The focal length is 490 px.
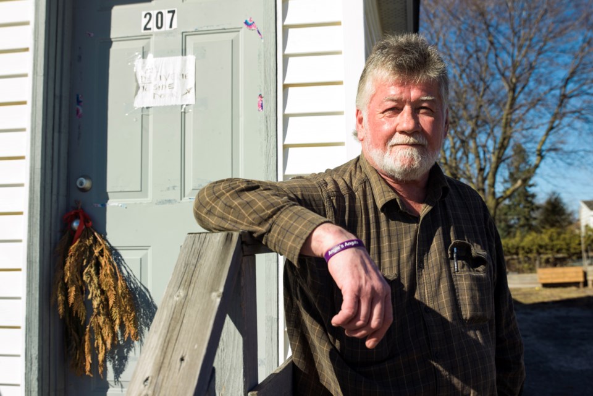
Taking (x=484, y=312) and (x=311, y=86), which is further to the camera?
(x=311, y=86)

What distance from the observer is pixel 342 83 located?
2.57 m

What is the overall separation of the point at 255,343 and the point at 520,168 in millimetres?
20213

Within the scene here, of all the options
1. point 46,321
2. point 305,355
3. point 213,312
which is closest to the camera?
point 213,312

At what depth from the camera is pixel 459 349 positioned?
1.54 meters

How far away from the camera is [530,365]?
7.14 m

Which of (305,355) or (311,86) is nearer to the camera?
(305,355)

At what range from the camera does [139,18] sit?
278 cm

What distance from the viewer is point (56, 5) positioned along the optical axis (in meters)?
2.72

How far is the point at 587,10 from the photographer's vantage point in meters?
15.4

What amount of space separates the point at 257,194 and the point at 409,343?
2.16 ft

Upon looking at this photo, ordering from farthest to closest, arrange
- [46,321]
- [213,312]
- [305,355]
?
[46,321]
[305,355]
[213,312]

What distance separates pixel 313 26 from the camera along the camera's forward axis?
2.63 m

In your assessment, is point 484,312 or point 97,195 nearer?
point 484,312

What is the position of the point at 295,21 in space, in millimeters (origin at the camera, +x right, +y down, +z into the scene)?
(-5, -934, 2625)

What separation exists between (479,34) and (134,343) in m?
17.5

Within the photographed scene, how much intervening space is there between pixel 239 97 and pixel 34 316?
5.09 feet

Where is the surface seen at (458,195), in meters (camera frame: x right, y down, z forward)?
(0.61, -0.01, 1.85)

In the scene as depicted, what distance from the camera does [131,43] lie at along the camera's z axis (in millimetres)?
2787

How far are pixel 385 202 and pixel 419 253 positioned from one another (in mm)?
198

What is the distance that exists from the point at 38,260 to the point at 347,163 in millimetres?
1731

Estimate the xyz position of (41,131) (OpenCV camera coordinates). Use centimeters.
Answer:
(-135, -35, 261)

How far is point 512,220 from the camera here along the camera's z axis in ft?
95.9
